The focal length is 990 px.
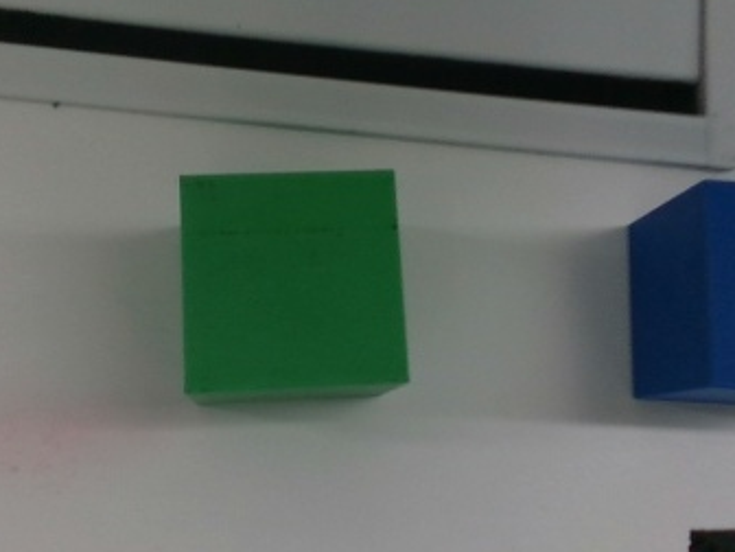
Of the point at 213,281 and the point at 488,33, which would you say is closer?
the point at 213,281

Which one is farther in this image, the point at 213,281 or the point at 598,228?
the point at 598,228

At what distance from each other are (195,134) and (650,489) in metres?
0.155

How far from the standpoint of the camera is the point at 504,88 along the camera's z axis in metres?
0.284

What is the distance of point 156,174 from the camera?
0.270m

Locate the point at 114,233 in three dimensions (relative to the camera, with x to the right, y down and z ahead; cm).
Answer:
(-6.8, -1.2, 26.6)

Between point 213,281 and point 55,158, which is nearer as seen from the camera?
point 213,281

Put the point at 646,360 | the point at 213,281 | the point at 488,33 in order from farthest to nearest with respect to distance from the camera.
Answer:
the point at 488,33 > the point at 646,360 > the point at 213,281

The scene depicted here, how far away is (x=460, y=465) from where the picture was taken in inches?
10.38

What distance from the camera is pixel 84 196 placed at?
26.7 centimetres

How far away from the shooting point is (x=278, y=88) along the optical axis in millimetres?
277

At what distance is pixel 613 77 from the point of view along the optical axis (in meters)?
0.287

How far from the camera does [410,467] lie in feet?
0.861

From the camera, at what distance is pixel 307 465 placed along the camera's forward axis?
10.24 inches

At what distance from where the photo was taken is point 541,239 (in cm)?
27.7

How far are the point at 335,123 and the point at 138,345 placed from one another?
3.20 inches

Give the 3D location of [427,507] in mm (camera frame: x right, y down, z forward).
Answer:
(16, 60, 261)

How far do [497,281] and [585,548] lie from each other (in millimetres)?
73

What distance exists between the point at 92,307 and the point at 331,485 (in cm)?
7.9

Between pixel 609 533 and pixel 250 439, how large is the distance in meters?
0.097

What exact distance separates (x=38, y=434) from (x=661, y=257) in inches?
6.57

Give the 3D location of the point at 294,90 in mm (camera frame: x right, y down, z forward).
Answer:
(-21, -52, 277)

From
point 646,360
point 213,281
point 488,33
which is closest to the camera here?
point 213,281
